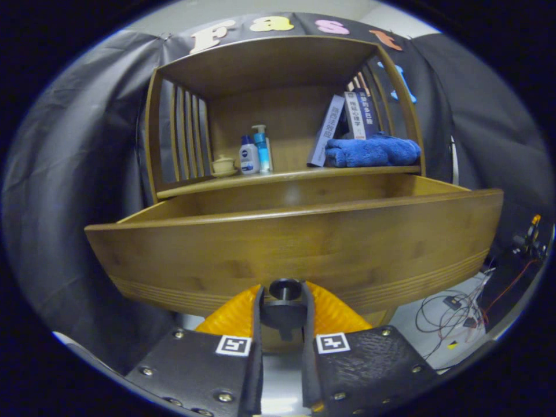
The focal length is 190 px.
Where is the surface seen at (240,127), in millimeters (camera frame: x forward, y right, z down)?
(605, -133, -327)

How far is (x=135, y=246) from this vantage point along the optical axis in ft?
0.483

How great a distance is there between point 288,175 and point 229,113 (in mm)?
493

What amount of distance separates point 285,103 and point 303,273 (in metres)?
0.653

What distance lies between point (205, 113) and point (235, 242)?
2.105 feet

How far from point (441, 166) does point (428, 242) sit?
0.974 meters

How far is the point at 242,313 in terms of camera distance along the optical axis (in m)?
0.095

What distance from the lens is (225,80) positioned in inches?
17.41

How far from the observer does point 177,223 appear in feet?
0.448

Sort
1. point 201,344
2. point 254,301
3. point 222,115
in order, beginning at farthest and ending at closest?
1. point 222,115
2. point 254,301
3. point 201,344

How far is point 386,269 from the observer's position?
137 millimetres

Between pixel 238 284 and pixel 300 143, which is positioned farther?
pixel 300 143

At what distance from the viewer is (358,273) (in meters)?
0.139

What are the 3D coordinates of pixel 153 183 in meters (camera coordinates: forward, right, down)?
(0.312, -0.243, -0.058)

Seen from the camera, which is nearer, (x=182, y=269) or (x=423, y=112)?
(x=182, y=269)

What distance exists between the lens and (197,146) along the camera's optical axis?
0.528 m

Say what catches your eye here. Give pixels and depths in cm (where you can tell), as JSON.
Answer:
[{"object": "blue towel", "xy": [372, 150], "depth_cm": 27.6}, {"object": "drawer", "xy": [303, 242], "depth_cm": 13.4}, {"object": "countertop", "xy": [290, 175], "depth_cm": 29.0}, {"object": "cabinet", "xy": [279, 63]}, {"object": "bottles", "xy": [256, 153], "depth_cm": 54.0}]

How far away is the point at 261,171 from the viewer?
56.4 cm
